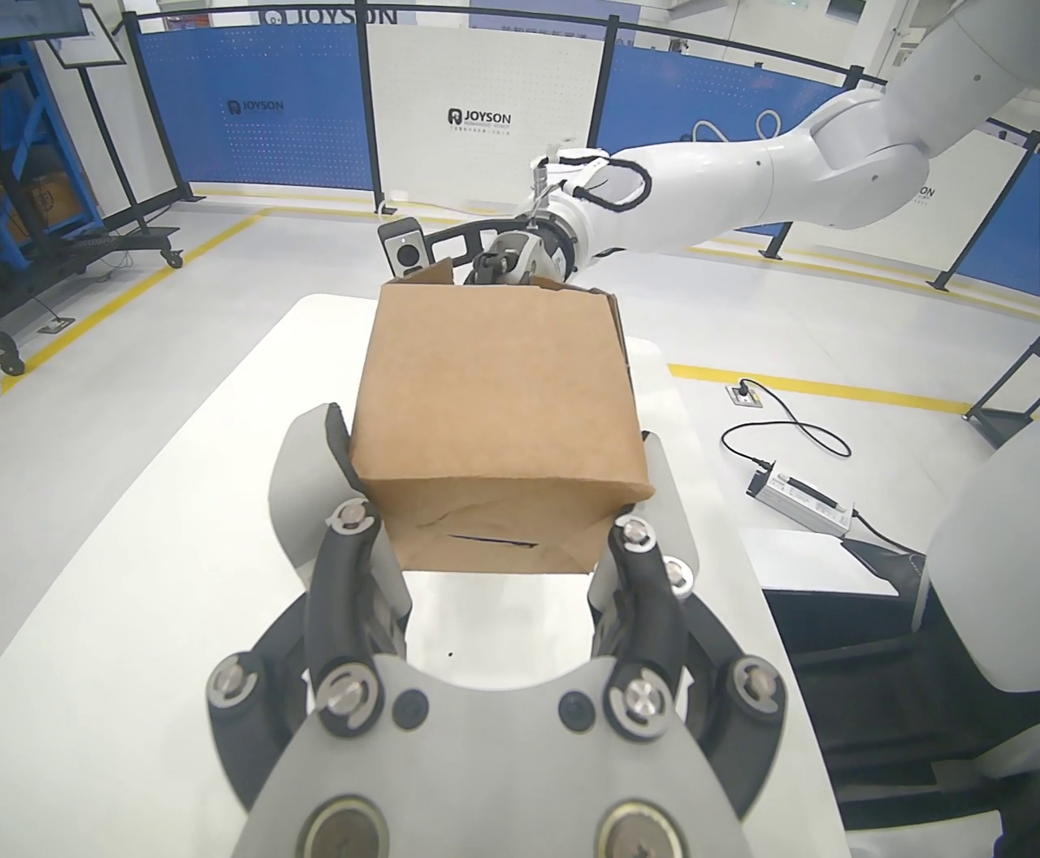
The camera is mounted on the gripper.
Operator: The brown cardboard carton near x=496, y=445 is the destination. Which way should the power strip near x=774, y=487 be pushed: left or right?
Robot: left
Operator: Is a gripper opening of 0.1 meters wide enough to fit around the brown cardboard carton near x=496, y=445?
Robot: yes
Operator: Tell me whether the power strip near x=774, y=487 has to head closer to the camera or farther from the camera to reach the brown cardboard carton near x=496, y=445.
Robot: closer
